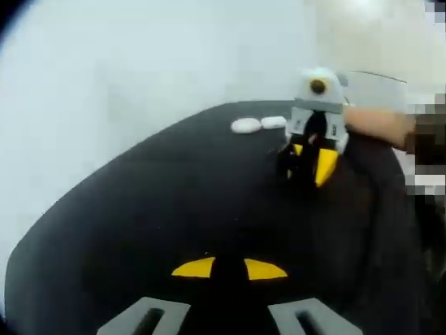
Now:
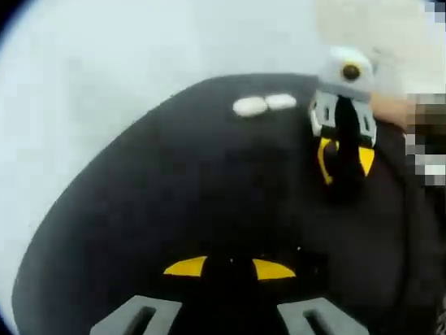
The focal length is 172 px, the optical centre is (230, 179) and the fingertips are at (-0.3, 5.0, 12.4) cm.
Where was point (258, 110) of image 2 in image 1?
[253, 128]
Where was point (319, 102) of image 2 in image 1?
[293, 116]
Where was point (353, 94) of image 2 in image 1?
[322, 106]
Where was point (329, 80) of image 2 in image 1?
[300, 95]
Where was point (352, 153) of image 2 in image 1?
[313, 154]
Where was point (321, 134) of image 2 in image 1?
[291, 141]
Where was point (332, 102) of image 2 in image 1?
[305, 115]
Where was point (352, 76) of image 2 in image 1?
[319, 90]
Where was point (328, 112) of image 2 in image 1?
[299, 123]
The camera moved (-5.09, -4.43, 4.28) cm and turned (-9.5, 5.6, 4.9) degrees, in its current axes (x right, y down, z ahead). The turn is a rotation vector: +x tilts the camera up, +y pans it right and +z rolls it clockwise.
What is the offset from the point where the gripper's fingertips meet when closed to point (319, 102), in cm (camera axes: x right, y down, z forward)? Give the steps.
Match in image 1: (293, 116)
Lens distortion: too large to triangulate
Depth ≈ 18.5 cm
Right of the camera ≈ 11.6 cm
Down from the camera ≈ -10.0 cm
Offset = (right, down, depth) - fingertips = (11.6, -10.0, 18.5) - (-0.3, 5.0, 12.4) = (11.9, -15.0, 6.1) cm
If I closed now, would that point be between the fingertips? no
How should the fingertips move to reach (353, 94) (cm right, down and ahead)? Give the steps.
Match in image 1: (322, 106)
Lens distortion: too large to triangulate
Depth ≈ 16.3 cm
Right of the camera ≈ 16.4 cm
Down from the camera ≈ -11.3 cm
Offset = (right, down, depth) - fingertips = (16.4, -11.3, 16.3) - (-0.3, 5.0, 12.4) = (16.7, -16.3, 3.9) cm
If I closed now, would that point be between the fingertips? no
